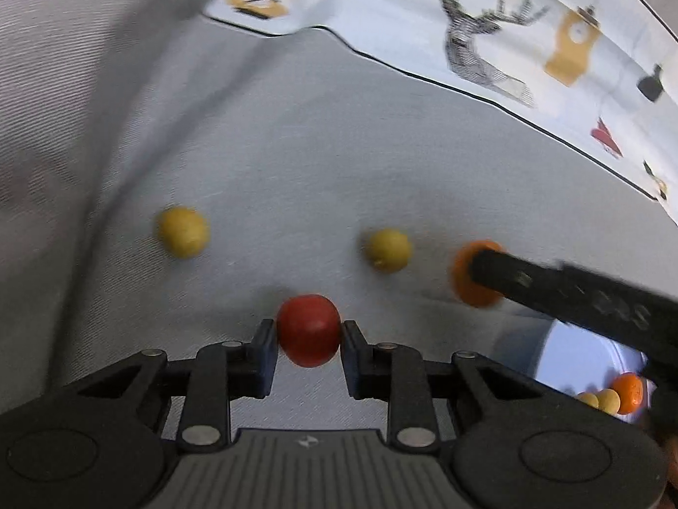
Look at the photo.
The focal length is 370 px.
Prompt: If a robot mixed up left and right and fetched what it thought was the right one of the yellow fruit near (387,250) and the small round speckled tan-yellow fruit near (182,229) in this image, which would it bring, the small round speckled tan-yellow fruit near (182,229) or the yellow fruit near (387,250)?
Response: the small round speckled tan-yellow fruit

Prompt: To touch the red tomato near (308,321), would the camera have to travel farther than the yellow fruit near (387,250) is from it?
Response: no

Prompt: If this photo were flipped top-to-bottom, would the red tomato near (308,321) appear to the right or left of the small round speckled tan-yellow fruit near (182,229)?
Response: right

